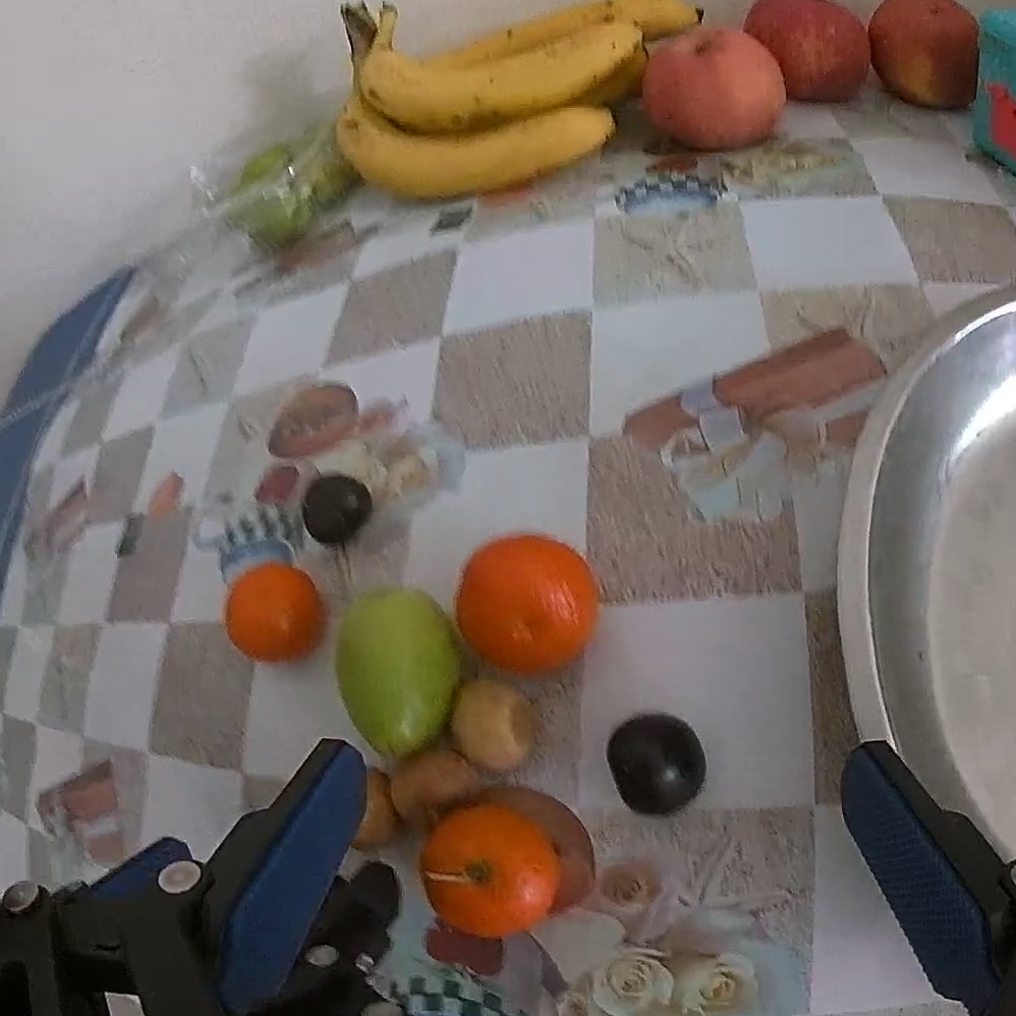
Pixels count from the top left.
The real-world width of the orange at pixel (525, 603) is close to 38 mm.
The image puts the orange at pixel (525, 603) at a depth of 162 mm.
